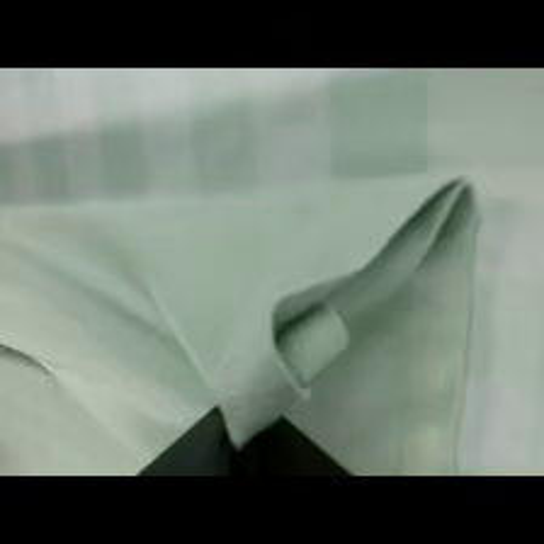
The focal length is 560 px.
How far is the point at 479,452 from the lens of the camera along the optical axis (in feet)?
0.713

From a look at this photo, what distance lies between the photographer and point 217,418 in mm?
169

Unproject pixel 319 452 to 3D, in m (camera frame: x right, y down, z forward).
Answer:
(0.022, 0.039, 0.145)

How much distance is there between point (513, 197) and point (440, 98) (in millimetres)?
43

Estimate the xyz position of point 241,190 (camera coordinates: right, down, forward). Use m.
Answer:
(0.003, -0.054, 0.268)

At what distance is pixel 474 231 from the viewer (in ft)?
0.656

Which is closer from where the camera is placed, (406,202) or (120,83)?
(406,202)

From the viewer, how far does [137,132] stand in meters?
0.309

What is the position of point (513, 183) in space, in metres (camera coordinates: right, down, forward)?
(0.093, -0.040, 0.187)

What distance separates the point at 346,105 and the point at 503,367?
117 millimetres

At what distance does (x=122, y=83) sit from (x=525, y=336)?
239mm

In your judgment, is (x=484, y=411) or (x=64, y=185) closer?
(x=484, y=411)

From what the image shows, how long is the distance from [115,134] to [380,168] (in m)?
0.170

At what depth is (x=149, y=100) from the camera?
0.975 ft

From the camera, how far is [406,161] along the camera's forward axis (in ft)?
0.687

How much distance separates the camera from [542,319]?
0.191m

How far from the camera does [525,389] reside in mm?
201

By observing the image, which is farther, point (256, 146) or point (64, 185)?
point (64, 185)

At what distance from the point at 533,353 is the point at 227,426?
112 millimetres

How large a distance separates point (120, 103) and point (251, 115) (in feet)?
0.321

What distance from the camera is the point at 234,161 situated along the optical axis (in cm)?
26.7
